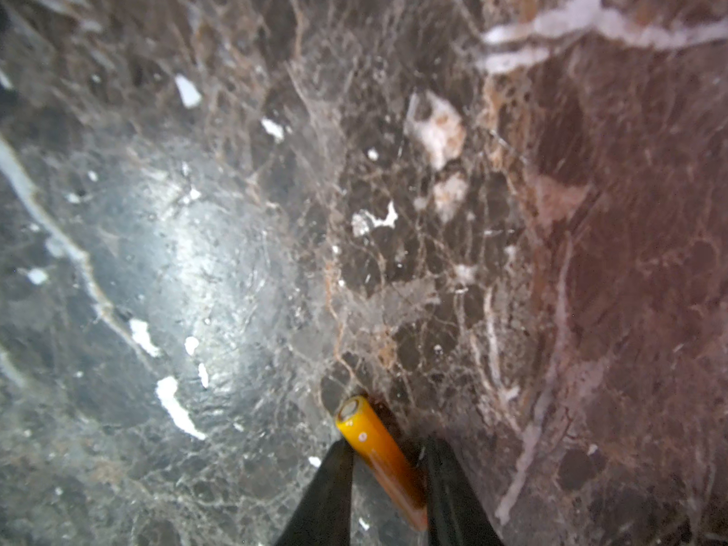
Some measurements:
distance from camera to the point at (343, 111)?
76 mm

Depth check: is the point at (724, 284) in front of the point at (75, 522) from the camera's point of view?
Yep

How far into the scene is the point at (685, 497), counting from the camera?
99 mm

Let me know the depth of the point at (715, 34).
69 mm

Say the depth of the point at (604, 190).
78 mm

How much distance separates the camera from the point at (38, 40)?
74 mm

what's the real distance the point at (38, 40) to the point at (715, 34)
156 mm

